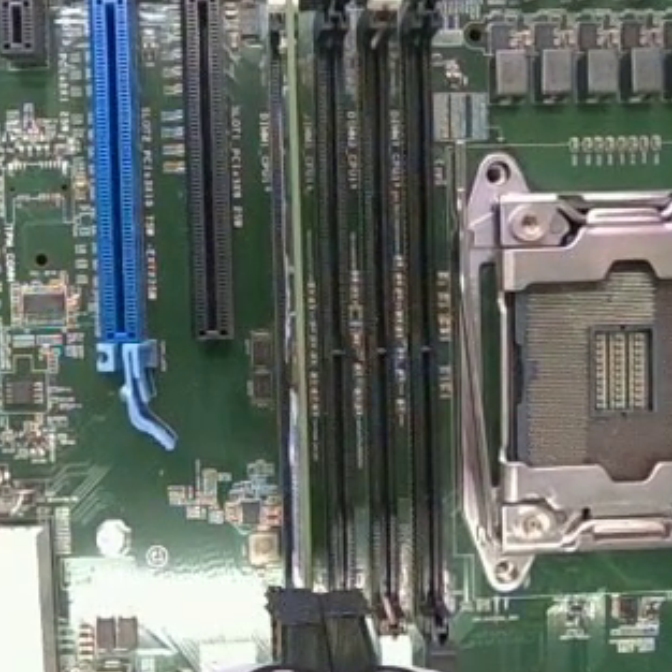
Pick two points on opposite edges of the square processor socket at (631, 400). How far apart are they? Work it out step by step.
Real size ≈ 8.3 cm
Opposite edges: (625, 194), (637, 548)
Size in pixels = sqrt((637 - 625)^2 + (548 - 194)^2) = 354 px
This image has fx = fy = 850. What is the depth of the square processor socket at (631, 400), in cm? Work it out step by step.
Depth = focal length * real size / size in pixels = 850 * 8.3 / 354 = 19.9 cm
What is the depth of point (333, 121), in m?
0.196
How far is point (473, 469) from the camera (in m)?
0.200
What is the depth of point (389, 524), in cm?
20.0
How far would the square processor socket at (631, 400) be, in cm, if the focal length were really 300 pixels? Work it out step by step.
Depth = focal length * real size / size in pixels = 300 * 8.3 / 354 = 7.0 cm
